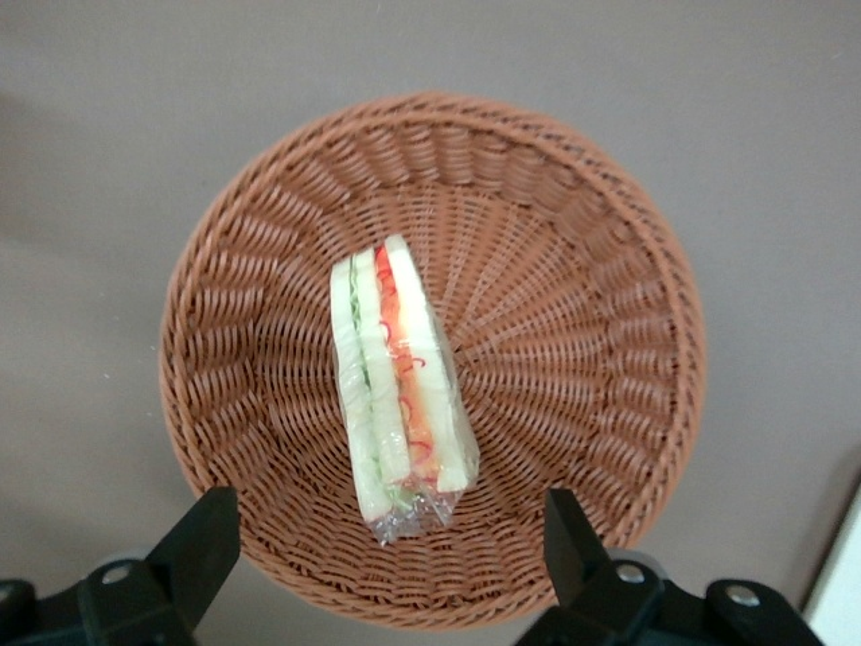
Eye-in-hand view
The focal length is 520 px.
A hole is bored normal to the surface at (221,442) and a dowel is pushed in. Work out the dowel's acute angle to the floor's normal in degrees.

60

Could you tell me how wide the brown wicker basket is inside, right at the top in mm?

273

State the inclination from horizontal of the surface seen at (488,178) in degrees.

62

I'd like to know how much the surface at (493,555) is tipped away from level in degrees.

55

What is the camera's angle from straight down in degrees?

6

